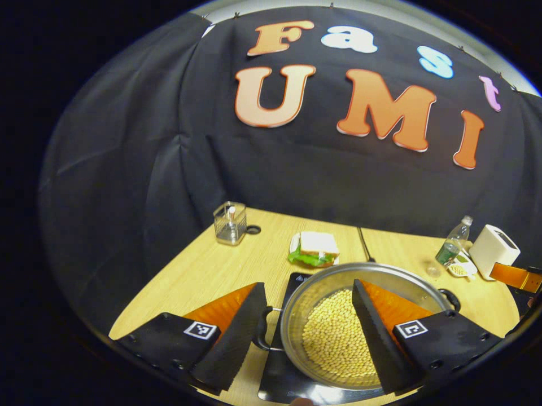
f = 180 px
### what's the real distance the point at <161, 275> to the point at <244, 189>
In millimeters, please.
Roughly 546 millimeters

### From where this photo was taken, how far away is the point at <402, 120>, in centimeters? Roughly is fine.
Roughly 45 centimeters

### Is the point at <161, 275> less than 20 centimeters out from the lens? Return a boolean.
False

